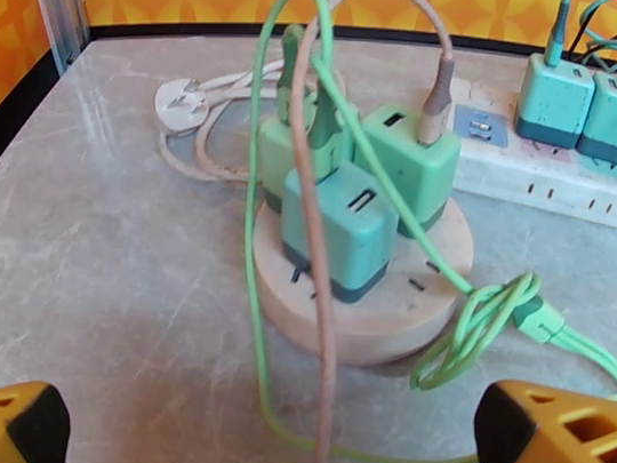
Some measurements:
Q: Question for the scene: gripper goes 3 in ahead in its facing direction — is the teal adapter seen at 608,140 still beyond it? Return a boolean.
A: true
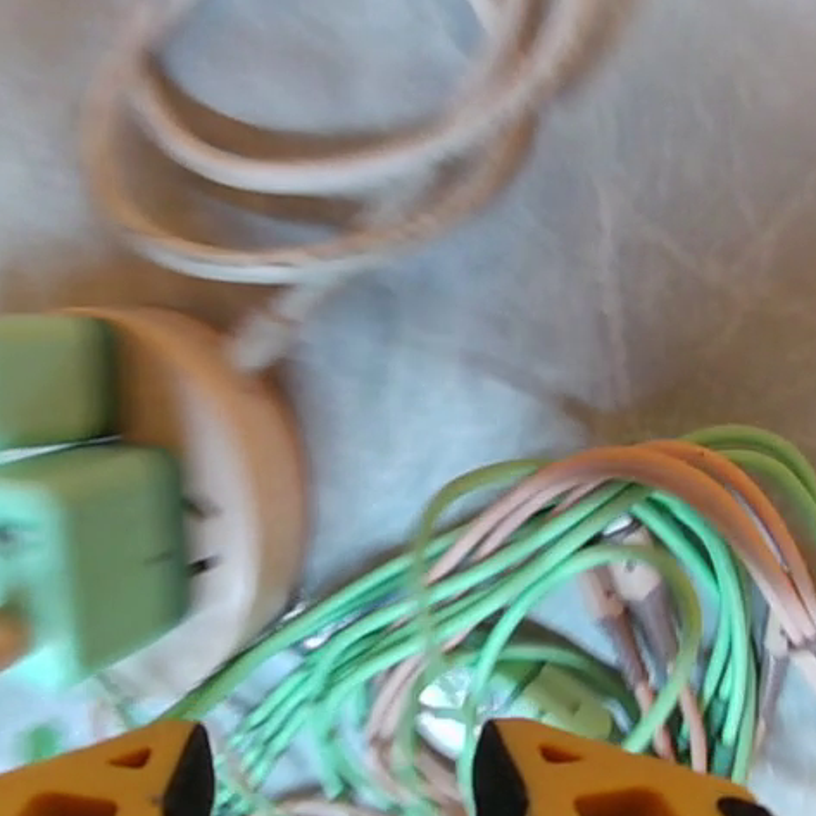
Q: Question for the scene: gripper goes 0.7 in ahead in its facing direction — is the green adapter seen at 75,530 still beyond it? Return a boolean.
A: true
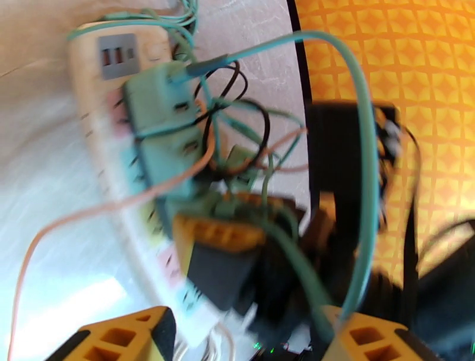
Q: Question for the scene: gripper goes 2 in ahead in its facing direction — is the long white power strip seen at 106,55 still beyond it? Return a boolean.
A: true
